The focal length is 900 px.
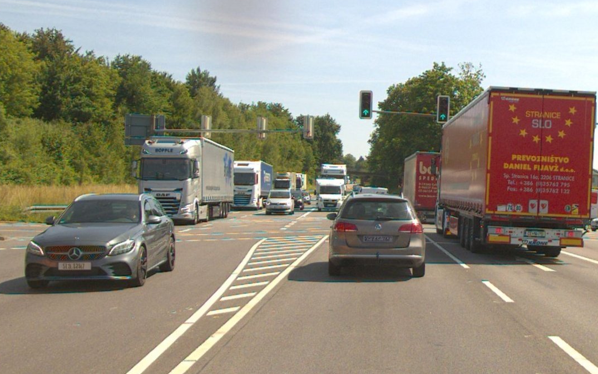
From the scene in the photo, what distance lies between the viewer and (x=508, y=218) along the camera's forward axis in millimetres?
20762

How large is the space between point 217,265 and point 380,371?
1201 centimetres

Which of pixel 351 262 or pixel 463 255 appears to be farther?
pixel 463 255

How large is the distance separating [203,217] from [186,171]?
3361 mm

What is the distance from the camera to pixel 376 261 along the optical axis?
15.1 metres

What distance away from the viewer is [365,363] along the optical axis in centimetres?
808

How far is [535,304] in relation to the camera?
40.2 ft

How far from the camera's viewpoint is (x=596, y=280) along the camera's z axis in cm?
1617

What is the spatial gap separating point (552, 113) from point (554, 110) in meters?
0.08

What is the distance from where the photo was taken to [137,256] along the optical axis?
50.3 feet

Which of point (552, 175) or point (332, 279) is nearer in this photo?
point (332, 279)

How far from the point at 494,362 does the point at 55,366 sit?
3.95 metres

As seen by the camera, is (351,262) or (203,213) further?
(203,213)

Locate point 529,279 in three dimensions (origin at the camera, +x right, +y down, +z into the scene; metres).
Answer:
(4.18, 1.61, 16.02)

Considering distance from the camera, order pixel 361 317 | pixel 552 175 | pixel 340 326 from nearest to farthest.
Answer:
pixel 340 326 → pixel 361 317 → pixel 552 175

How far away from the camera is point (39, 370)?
26.6ft

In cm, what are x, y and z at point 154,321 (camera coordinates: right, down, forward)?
(-172, 154, 1103)

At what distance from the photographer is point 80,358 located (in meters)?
8.69

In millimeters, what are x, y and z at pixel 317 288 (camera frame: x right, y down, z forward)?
(296, 1530, 14241)

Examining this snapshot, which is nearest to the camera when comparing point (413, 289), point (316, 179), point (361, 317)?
point (361, 317)

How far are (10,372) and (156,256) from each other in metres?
8.10

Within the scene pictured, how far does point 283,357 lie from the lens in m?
8.40

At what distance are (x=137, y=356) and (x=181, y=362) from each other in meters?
0.62
